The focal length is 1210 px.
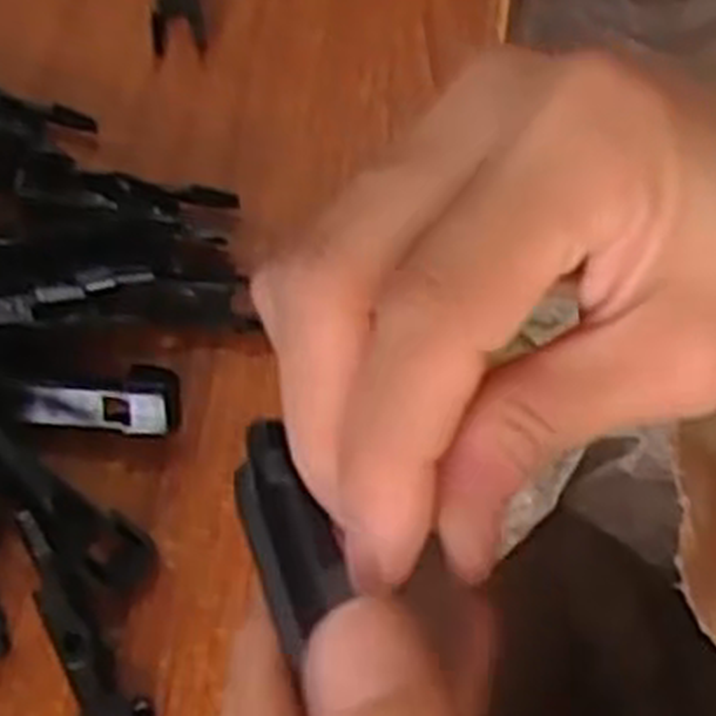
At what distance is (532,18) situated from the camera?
0.789 m

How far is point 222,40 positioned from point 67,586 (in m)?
0.156

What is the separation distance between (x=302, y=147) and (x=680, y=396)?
0.508 feet

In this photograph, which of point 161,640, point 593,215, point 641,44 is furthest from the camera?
point 641,44

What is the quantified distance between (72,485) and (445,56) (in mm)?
148

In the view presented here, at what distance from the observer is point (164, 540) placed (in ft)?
0.889

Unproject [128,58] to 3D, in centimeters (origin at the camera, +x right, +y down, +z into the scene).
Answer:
(-6.2, -8.1, 32.5)

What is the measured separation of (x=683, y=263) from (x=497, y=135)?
0.035 metres

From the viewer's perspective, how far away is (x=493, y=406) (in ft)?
0.615

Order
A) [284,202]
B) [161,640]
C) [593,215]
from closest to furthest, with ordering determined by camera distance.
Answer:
[593,215], [161,640], [284,202]

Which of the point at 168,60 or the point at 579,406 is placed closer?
the point at 579,406

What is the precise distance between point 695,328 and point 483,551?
48mm

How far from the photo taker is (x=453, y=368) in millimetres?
170

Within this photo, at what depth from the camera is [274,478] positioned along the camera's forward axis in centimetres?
19.5

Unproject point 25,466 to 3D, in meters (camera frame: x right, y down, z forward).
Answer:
(-0.071, 0.023, 0.265)

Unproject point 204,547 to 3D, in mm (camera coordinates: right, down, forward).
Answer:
(-34, 42, 270)

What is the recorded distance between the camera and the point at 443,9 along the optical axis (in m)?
0.328

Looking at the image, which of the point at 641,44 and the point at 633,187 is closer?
the point at 633,187

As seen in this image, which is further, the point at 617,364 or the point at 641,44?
the point at 641,44

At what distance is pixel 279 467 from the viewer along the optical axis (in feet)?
0.640

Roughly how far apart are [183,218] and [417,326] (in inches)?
5.67

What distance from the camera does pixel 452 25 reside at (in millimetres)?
325

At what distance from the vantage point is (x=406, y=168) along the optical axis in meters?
0.181
